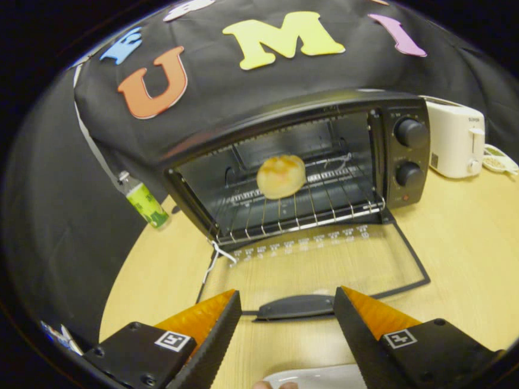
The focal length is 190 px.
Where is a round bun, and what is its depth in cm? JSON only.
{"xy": [281, 176], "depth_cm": 24.1}
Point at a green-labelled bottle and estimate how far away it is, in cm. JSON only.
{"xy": [144, 200], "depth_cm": 37.7}
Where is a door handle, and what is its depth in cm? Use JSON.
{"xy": [295, 307], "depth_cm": 15.4}
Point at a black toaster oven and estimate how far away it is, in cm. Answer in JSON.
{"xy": [407, 148], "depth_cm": 17.5}
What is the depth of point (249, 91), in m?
0.444
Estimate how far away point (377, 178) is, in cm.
21.8
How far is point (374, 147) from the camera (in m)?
0.187
